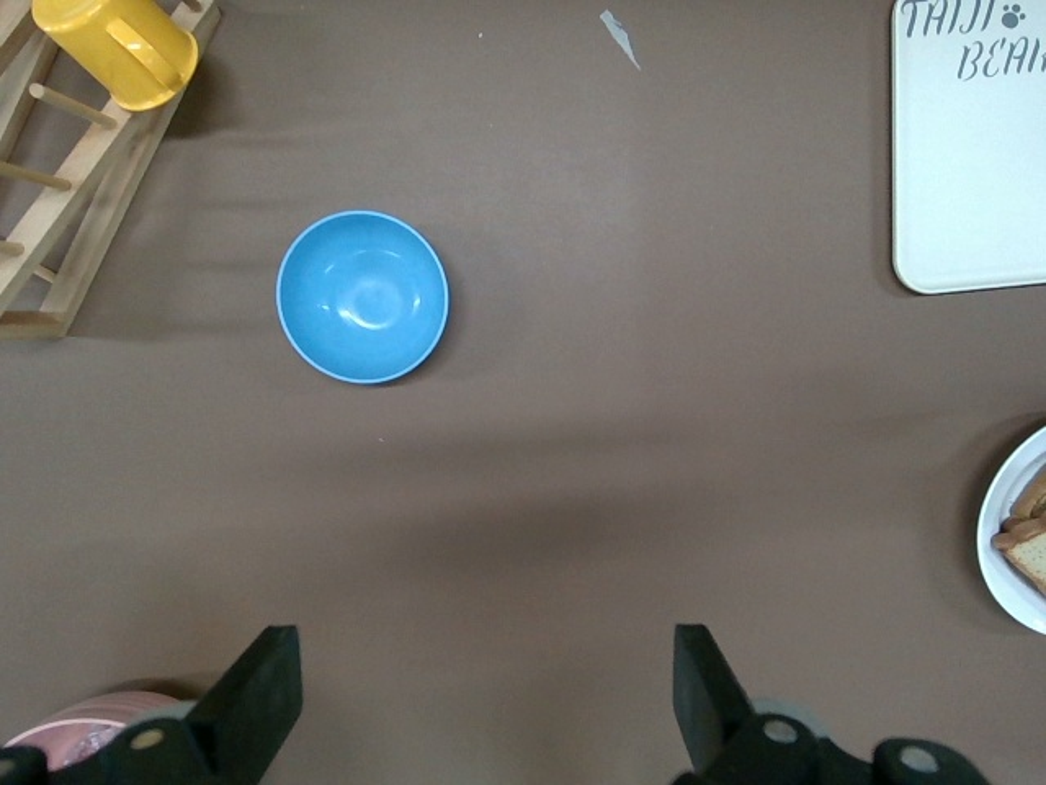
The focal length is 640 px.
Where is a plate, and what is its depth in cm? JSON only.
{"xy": [1022, 601], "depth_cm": 58.3}
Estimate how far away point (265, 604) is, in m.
0.580
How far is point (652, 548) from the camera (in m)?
0.587
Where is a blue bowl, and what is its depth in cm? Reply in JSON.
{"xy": [362, 285], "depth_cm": 53.0}
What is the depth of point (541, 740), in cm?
61.1
